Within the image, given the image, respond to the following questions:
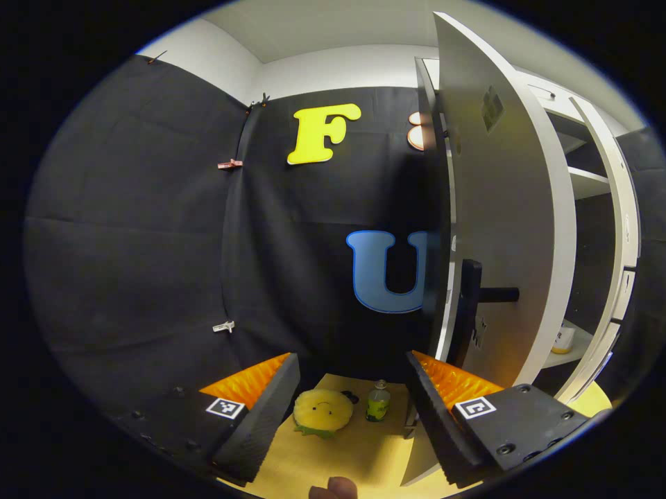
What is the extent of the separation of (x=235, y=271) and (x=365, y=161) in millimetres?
685

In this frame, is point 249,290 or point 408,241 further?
point 249,290

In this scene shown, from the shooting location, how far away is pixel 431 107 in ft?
0.970

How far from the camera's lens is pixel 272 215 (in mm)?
822

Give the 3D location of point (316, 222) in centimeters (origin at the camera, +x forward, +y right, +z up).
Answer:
(80.5, -6.3, 11.4)

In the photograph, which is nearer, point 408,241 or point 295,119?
point 408,241

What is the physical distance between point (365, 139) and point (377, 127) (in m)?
0.083

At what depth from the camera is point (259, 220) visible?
0.830 m

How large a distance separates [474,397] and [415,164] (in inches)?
31.61

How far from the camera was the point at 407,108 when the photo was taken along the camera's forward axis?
695 millimetres

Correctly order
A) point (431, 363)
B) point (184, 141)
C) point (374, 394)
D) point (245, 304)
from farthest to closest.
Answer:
point (245, 304)
point (184, 141)
point (374, 394)
point (431, 363)

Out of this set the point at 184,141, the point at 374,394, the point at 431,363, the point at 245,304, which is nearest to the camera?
the point at 431,363

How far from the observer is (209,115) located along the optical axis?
0.644 meters

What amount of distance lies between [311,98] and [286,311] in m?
1.070

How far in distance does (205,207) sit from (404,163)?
2.457 ft

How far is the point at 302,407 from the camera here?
1.531 ft

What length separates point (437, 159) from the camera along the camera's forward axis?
310mm

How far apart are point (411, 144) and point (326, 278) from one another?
0.650 m

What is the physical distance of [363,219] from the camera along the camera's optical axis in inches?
29.98

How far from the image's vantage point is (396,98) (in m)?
0.705

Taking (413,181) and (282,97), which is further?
(282,97)

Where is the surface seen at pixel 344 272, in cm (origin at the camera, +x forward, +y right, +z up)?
(78.4, 4.0, -9.1)

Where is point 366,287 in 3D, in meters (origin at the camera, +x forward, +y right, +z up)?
(0.767, 0.118, -0.155)
